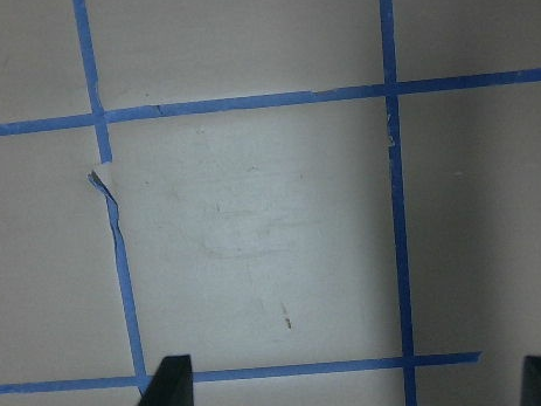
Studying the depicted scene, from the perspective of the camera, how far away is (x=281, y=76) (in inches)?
17.09

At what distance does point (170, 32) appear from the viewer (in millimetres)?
435

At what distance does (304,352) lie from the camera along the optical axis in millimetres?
492

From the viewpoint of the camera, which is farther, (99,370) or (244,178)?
(99,370)

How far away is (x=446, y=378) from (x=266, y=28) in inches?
13.50

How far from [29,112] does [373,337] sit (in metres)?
0.351

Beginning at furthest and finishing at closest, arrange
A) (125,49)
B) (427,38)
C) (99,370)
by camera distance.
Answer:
(99,370) > (125,49) > (427,38)

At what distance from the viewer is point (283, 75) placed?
0.434m

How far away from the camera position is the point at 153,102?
1.478 feet

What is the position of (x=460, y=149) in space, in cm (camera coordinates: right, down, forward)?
(15.7, -4.4, 43.3)

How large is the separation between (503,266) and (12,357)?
1.471 feet

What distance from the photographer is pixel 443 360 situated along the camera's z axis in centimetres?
48.1

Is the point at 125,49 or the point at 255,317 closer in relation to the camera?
the point at 125,49

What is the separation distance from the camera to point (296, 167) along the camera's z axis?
1.481 feet

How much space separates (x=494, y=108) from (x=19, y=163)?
40.0 centimetres

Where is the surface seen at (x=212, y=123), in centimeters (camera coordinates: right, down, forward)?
(-4.8, -6.6, 45.0)

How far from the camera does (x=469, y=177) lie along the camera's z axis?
0.438m

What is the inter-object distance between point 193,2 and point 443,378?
38.8cm

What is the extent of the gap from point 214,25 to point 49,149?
0.175 meters

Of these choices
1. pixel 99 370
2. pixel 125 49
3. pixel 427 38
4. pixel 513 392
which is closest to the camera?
pixel 427 38

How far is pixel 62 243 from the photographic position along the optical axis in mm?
490

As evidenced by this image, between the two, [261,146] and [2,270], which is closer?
[261,146]

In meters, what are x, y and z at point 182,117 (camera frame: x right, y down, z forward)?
(-0.072, -0.071, 0.451)
